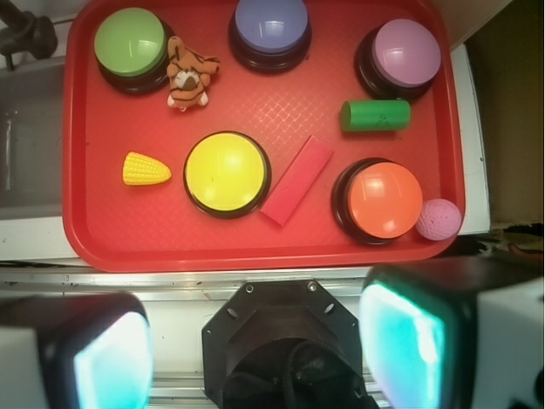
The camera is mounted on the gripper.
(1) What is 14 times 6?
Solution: 14 times 6 is 84.
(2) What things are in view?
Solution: There are five coloured round buttons, a tiger toy, a toy corn cob, a red block, a green cylinder and a pink ball on a red tray, with a gripper at the bottom.
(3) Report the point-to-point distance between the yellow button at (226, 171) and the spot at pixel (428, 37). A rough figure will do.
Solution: approx. 25 centimetres
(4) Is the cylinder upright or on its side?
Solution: The cylinder is lying on its side.
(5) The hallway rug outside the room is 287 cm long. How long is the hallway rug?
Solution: The hallway rug is 287 cm long.
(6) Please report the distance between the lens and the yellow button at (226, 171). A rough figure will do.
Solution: approx. 25 centimetres
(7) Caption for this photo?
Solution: Colourful buttons and toys on a red tray
